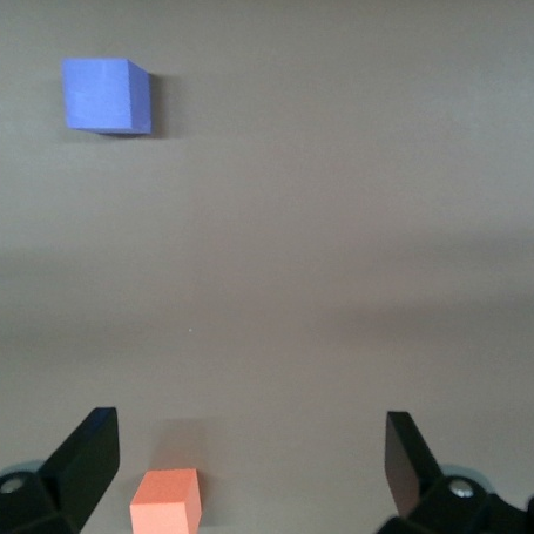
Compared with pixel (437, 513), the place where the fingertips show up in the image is higher.
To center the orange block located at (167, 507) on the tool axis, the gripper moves 4.5 in to the left and 9.9 in down.
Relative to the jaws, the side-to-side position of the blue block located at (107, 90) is 5.7 in to the left.
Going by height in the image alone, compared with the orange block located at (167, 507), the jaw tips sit higher.
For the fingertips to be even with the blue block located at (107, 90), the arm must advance 10.3 in.
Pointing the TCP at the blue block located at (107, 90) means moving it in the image up.
